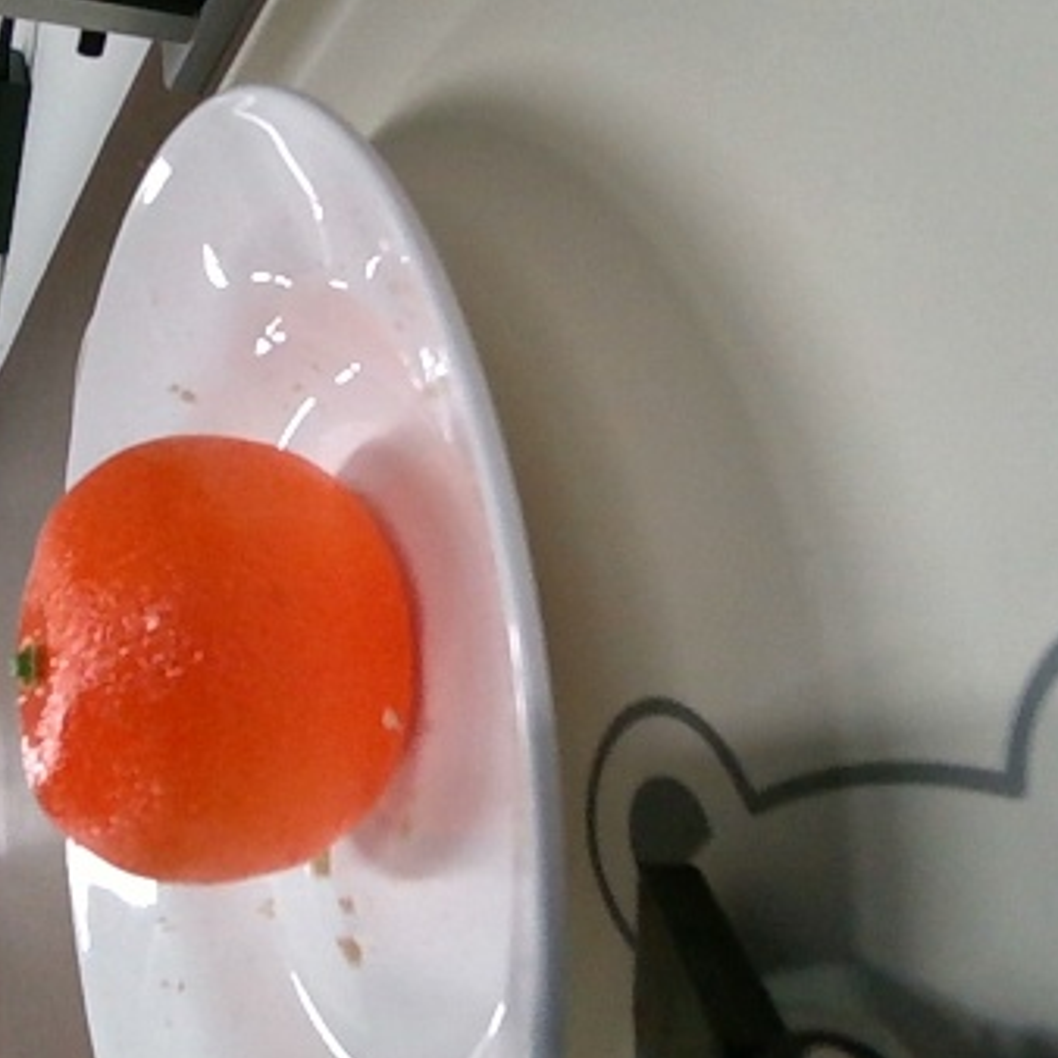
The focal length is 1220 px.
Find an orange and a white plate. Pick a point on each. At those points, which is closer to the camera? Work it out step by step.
Orange: pixel (217, 624), depth ≈ 17.6 cm
White plate: pixel (333, 1025), depth ≈ 23.0 cm
Depths: 17.6 < 23.0
Answer: orange
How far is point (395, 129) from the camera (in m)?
0.224
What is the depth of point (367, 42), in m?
0.236
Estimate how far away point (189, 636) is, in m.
0.175
